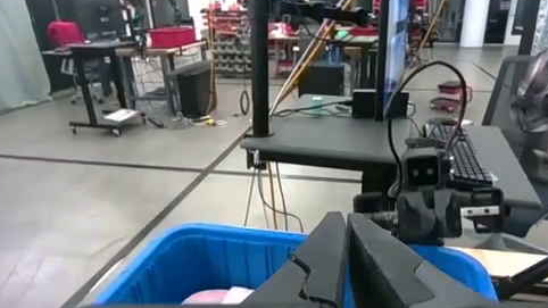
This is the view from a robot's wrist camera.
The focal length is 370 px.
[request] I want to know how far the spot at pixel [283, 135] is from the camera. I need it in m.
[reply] 1.075
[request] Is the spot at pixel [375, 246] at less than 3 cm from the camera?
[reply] nope
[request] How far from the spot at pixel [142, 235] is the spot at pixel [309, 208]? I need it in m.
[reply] 1.093
